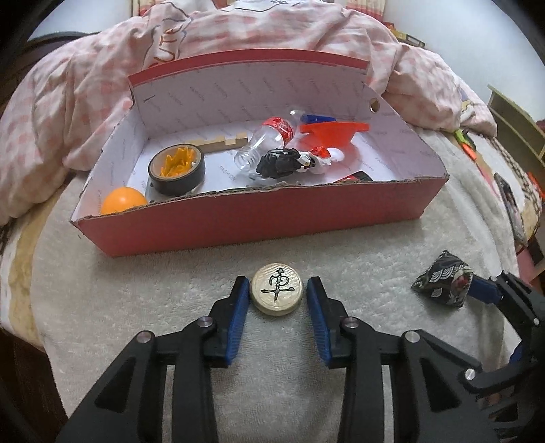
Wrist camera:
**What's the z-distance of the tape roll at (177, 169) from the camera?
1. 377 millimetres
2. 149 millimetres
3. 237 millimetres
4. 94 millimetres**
2

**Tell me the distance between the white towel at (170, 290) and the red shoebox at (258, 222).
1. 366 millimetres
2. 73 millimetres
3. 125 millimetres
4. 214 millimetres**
2

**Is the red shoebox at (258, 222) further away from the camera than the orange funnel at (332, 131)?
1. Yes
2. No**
2

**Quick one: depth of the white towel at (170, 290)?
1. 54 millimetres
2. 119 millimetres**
2

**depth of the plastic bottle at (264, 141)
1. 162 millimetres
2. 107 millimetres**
1

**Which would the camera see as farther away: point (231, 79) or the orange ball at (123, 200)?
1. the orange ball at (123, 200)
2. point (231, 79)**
2

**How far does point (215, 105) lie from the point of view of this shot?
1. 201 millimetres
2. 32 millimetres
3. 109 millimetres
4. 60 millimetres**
1

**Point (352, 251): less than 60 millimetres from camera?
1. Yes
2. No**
2

